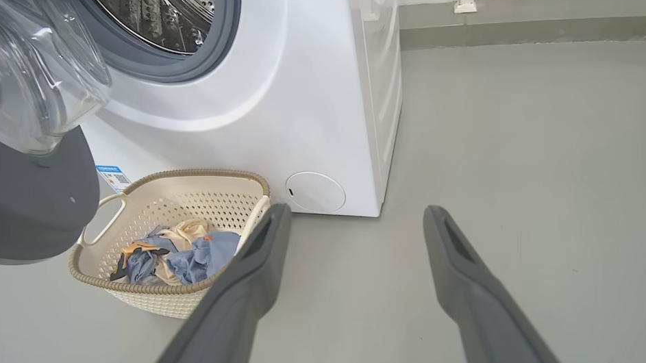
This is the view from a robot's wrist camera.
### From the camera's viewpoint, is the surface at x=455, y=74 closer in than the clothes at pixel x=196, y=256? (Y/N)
N

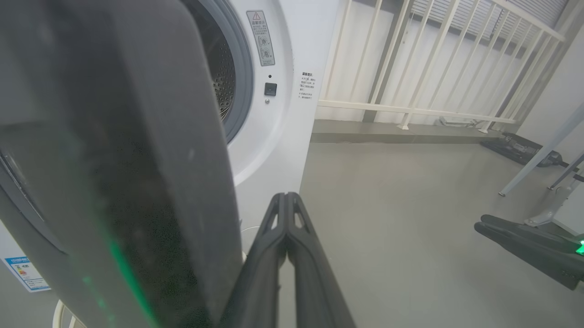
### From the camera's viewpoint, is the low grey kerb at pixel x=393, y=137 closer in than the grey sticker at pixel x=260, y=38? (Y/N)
N

